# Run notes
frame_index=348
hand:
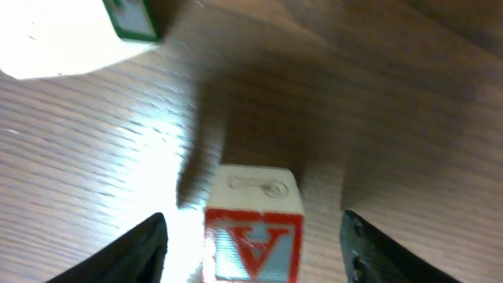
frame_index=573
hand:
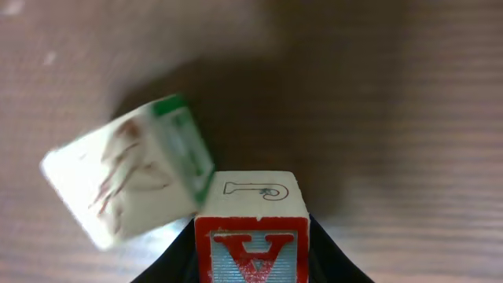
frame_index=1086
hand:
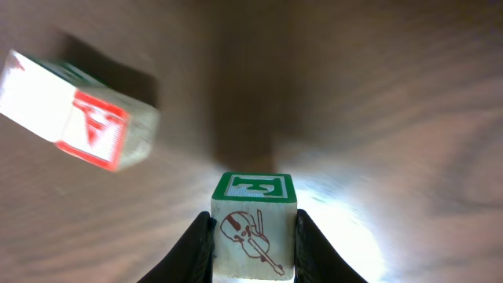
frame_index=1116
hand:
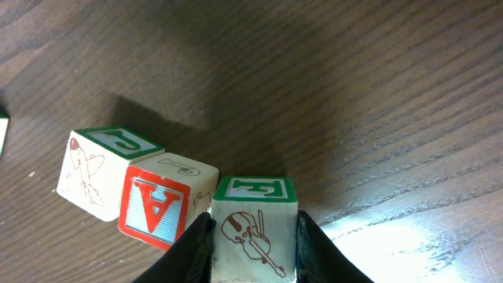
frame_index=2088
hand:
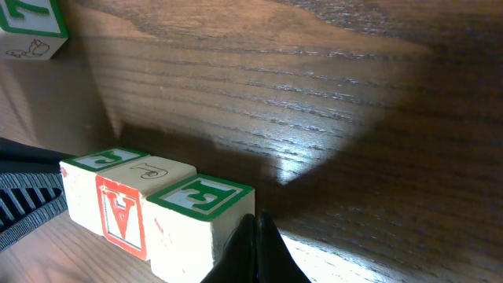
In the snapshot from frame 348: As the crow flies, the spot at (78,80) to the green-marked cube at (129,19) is 1.6 inches.
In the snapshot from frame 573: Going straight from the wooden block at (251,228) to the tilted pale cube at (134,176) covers 1.3 inches.
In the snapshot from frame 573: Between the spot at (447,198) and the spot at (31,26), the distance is 6.2 inches.
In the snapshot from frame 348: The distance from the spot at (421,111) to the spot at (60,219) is 6.0 inches.
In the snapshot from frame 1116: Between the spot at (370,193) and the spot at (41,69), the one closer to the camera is the spot at (370,193).
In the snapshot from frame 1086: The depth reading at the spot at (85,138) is 4.6 inches.
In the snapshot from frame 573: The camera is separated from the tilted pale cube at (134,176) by 2.5 inches.
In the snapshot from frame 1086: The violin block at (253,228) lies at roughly 3.5 inches from the camera.
